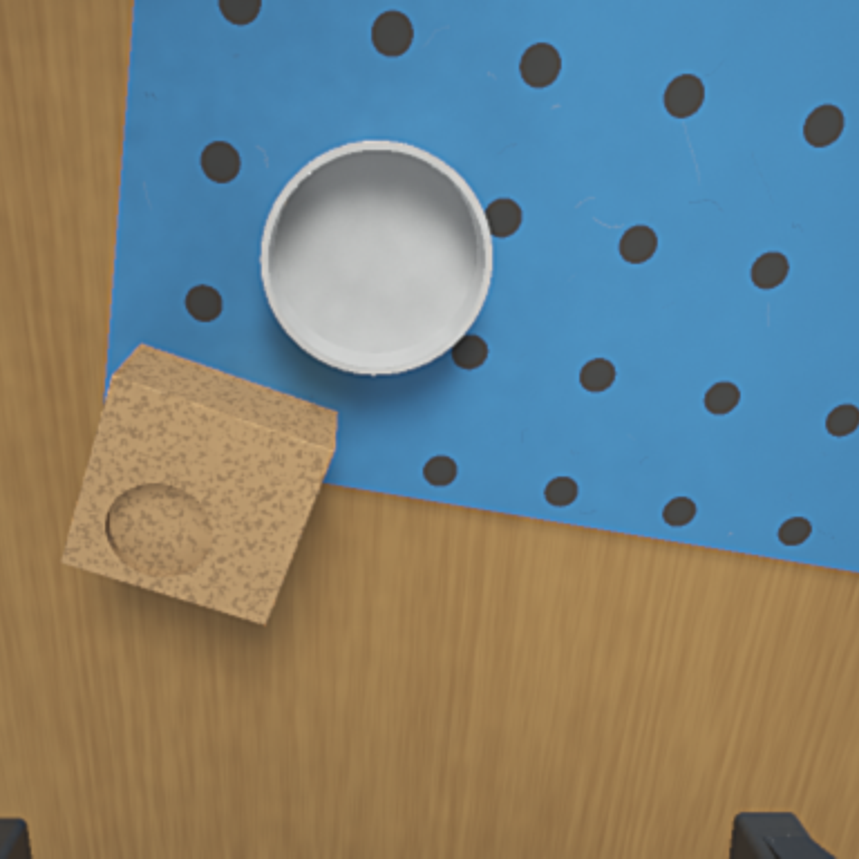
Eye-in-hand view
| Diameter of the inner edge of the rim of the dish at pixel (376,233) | 0.06 metres |
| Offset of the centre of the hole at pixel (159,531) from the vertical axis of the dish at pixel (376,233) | 0.10 metres |
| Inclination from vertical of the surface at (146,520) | 90° |
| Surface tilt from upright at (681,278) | 90° |
